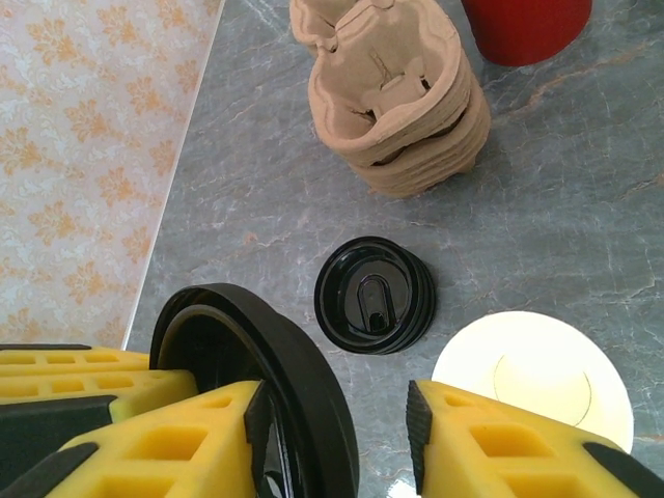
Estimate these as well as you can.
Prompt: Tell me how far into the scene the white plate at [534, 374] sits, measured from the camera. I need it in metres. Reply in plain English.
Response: The z-distance from the camera to the white plate at [534, 374] is 0.284 m.

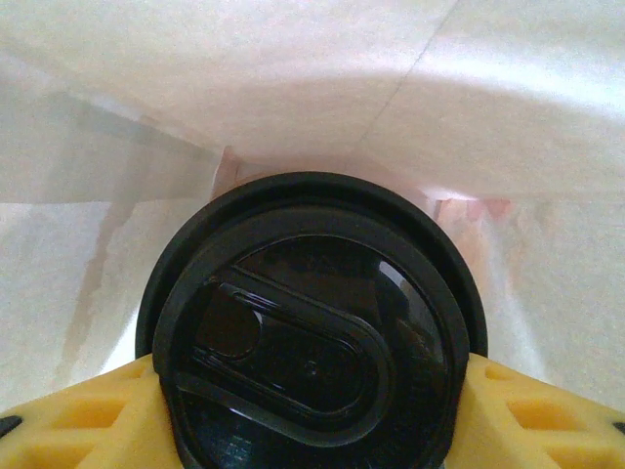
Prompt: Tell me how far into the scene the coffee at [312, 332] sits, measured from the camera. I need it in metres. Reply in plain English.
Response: The z-distance from the camera to the coffee at [312, 332] is 0.080 m.

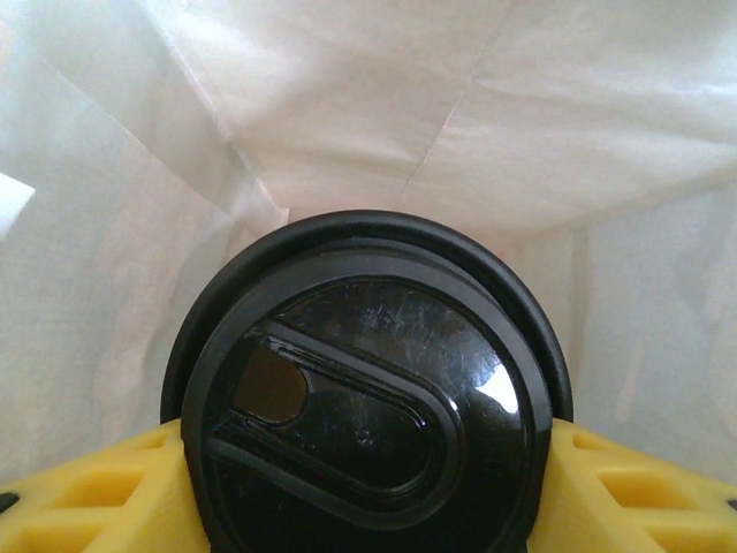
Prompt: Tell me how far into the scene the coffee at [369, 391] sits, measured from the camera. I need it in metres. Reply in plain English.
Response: The z-distance from the camera to the coffee at [369, 391] is 0.074 m.

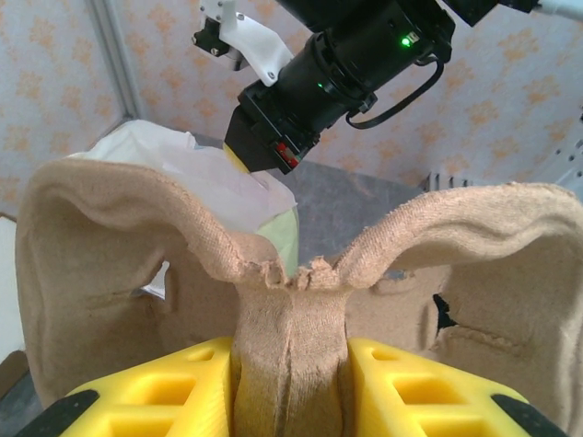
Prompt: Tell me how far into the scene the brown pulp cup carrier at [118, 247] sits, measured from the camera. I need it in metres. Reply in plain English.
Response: The z-distance from the camera to the brown pulp cup carrier at [118, 247] is 0.117 m.

